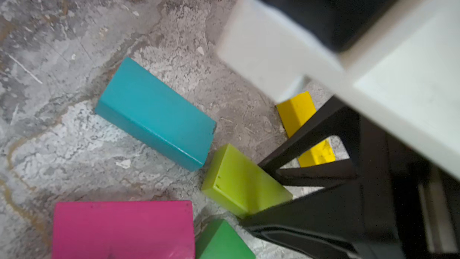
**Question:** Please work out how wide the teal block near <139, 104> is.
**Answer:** Maybe 0.030m.

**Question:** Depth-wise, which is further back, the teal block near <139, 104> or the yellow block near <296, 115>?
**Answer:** The yellow block, it's more distant.

